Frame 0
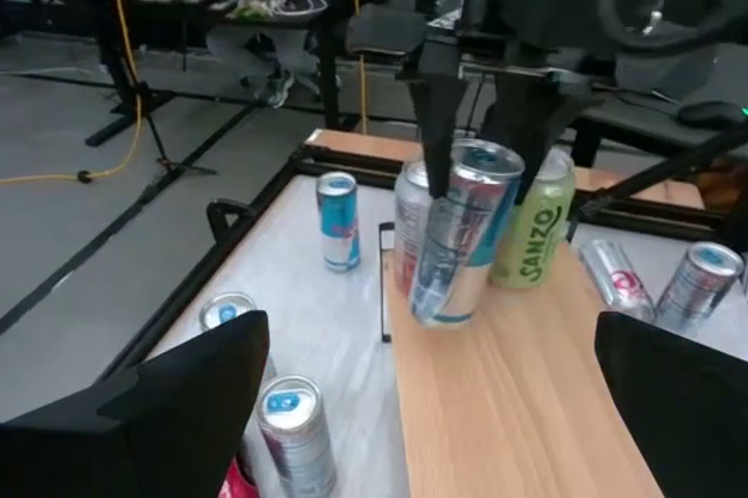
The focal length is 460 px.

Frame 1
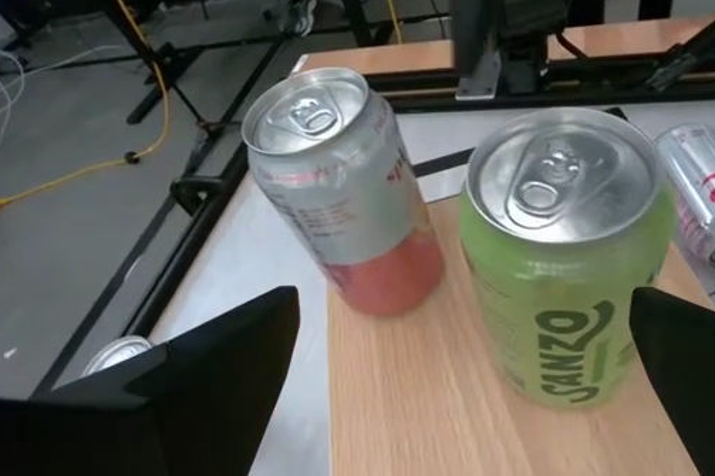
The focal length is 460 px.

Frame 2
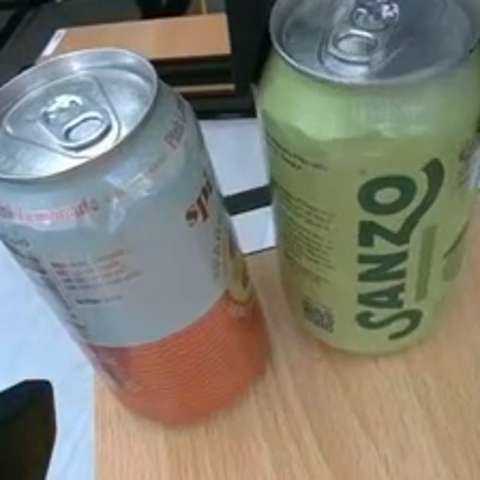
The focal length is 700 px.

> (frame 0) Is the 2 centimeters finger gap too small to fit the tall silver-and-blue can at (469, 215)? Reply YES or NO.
YES.
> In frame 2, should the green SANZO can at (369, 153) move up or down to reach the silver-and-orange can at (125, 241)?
Down.
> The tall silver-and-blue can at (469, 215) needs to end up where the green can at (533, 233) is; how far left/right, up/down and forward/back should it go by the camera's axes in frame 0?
Right by 6.9 centimeters; down by 0.8 centimeters; forward by 8.7 centimeters.
